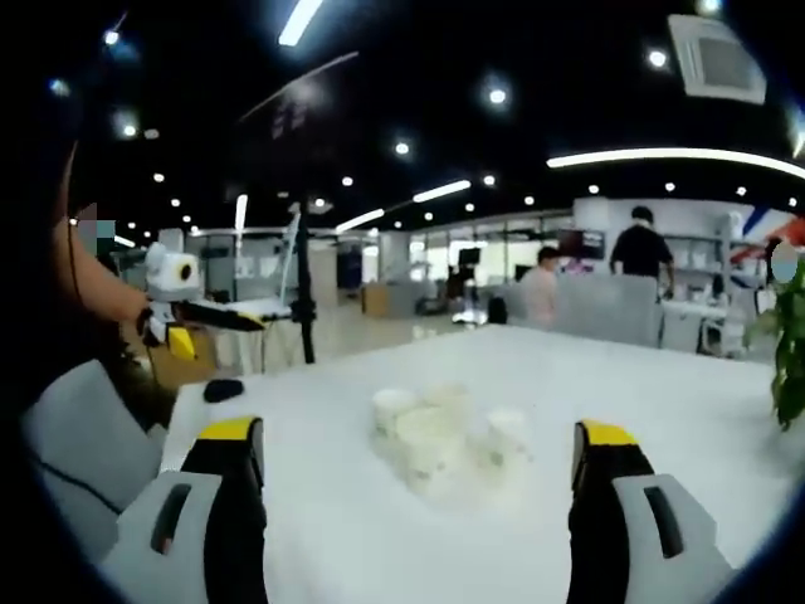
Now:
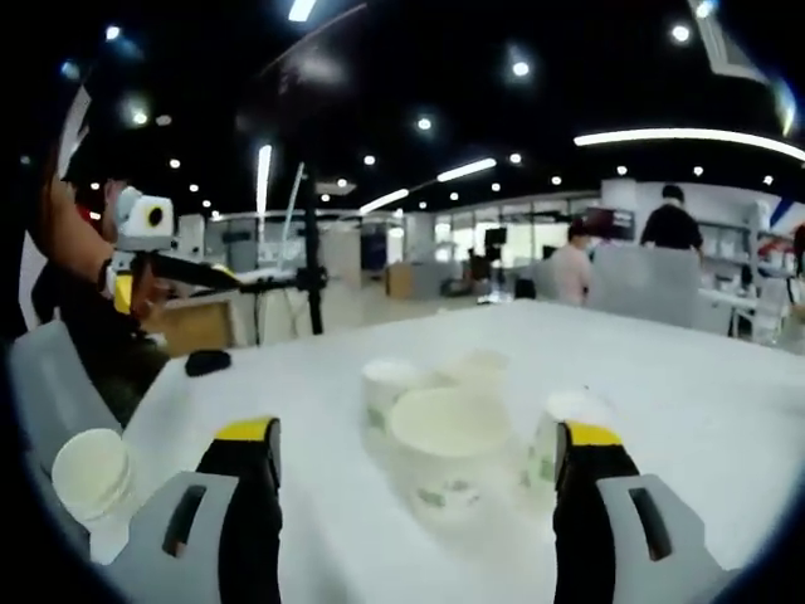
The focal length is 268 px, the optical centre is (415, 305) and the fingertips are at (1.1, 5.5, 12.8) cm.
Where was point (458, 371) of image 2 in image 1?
[439, 395]
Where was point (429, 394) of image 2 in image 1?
[418, 412]
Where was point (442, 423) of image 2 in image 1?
[430, 430]
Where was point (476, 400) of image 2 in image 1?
[455, 418]
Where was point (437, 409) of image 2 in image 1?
[427, 422]
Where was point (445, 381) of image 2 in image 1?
[430, 403]
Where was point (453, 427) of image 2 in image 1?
[437, 432]
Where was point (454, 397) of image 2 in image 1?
[438, 414]
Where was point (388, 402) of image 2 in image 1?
[387, 419]
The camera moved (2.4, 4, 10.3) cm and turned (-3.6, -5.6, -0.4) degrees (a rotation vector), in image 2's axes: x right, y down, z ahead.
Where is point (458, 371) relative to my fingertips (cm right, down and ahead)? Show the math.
Match in image 1: (439, 395)
Lens distortion: small
Corrected for the turn = (439, 395) rotated by (3.6, 5.6, 0.4) degrees = (464, 378)
Parallax in y = 378 - 371 = 7 px, too small to triangulate
Estimated depth ≈ 22.1 cm
Right of the camera ≈ 3.6 cm
Down from the camera ≈ 5.6 cm
Offset = (right, down, depth) - fingertips = (3.6, 5.6, 22.1) - (1.1, 5.5, 12.8) = (2.5, 0.1, 9.3) cm
Is that point where the fingertips would close? no
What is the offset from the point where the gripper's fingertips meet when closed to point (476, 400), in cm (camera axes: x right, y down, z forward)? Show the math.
Match in image 1: (455, 418)
Lens distortion: small
Corrected for the turn = (455, 418) rotated by (3.6, 5.6, 0.4) degrees = (480, 401)
Parallax in x = 480 - 476 = 4 px, too small to triangulate
Estimated depth ≈ 16.7 cm
Right of the camera ≈ 4.0 cm
Down from the camera ≈ 6.3 cm
Offset = (right, down, depth) - fingertips = (4.0, 6.3, 16.7) - (1.1, 5.5, 12.8) = (2.9, 0.8, 3.9) cm
Is that point where the fingertips would close? no
